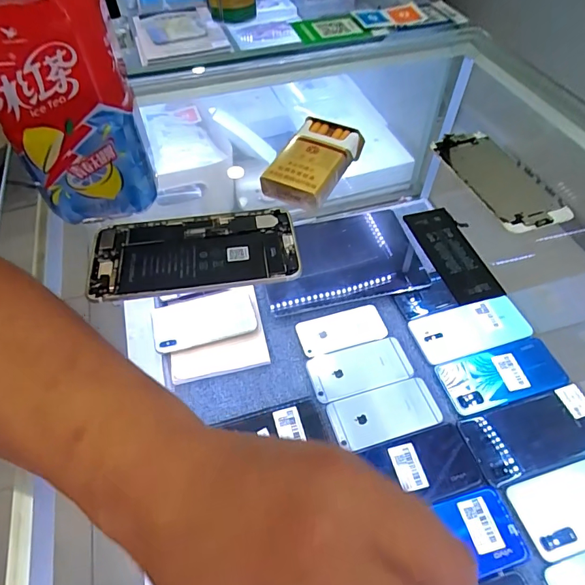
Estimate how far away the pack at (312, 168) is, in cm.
38.8
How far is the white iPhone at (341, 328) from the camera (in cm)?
61.6
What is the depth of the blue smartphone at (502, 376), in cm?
56.7
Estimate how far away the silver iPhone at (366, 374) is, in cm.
58.3
